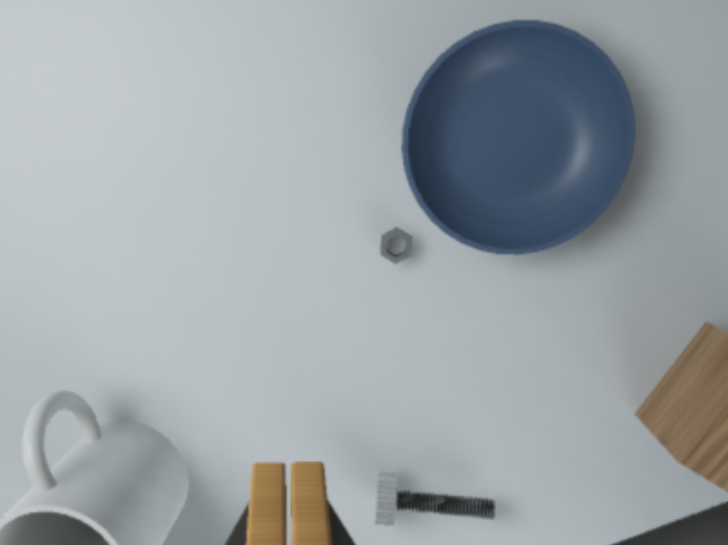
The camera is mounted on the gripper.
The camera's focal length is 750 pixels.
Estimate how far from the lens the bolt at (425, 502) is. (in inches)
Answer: 16.1 in
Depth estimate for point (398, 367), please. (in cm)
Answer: 41.4 cm
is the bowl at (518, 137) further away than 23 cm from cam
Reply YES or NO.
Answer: YES
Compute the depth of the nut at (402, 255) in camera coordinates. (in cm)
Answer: 39.5 cm
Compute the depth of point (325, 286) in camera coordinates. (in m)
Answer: 0.407 m
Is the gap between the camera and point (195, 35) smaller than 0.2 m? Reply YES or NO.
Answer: NO
